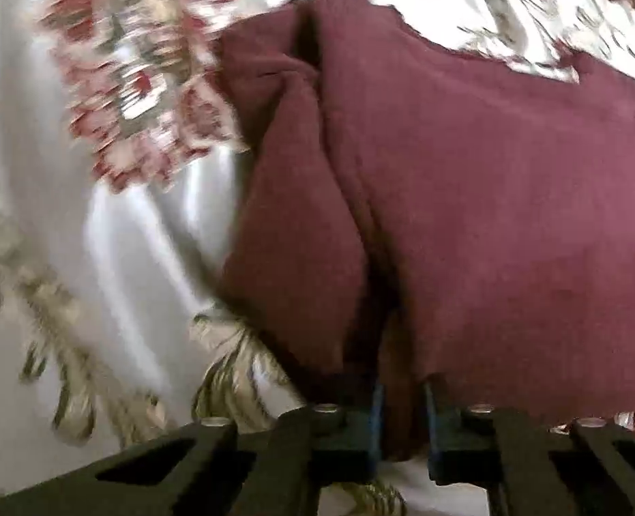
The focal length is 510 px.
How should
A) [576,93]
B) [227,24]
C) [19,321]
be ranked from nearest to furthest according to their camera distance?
[19,321]
[227,24]
[576,93]

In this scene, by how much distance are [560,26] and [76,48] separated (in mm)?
417

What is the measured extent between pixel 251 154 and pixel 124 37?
0.077 m

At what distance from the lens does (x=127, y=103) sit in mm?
182

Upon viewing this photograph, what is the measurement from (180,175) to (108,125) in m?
0.038

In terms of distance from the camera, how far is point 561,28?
0.402 meters

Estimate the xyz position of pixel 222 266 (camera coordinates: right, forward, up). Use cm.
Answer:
(-3.6, 19.1, -0.3)

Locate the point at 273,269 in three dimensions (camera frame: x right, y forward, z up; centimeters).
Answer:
(-1.6, 18.4, -0.4)

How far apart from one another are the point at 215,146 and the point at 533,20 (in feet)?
0.949

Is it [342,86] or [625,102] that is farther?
[625,102]

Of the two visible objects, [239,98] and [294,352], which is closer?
[294,352]

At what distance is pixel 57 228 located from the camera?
143 mm

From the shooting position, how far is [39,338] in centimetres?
12.2

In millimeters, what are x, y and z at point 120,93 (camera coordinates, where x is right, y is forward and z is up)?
(-77, 179, 62)

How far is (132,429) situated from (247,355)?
46 millimetres

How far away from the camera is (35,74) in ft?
0.466

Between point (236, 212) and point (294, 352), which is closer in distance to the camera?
point (294, 352)

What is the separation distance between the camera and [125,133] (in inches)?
7.15

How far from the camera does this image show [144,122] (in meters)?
0.189

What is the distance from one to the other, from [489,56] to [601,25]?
0.227 meters

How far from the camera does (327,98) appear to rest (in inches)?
8.31

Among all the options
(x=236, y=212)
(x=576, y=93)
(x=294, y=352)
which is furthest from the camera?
(x=576, y=93)

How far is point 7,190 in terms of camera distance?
127mm
